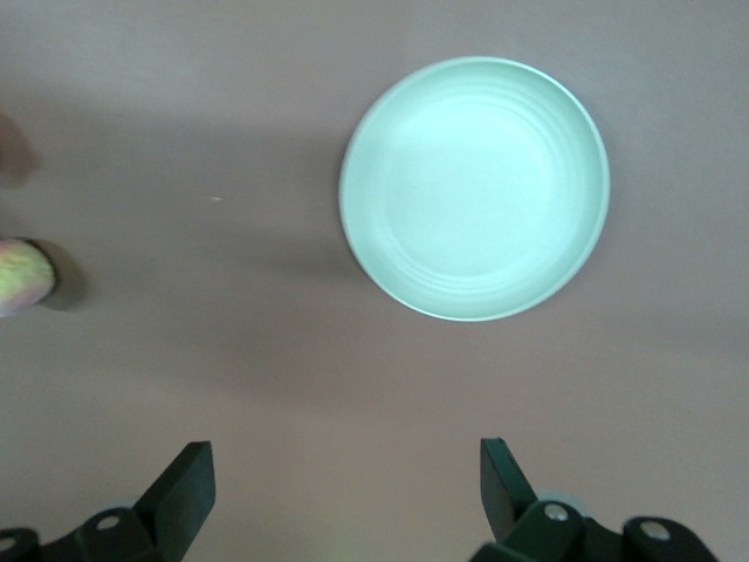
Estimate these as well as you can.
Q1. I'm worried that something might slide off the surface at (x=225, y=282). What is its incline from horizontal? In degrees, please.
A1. roughly 0 degrees

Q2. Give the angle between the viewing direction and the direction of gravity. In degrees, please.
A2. roughly 20 degrees

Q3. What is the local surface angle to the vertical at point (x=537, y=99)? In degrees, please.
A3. roughly 69 degrees

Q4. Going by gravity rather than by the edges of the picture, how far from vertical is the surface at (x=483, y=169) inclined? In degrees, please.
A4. roughly 89 degrees

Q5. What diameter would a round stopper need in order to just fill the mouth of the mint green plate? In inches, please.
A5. roughly 8 inches

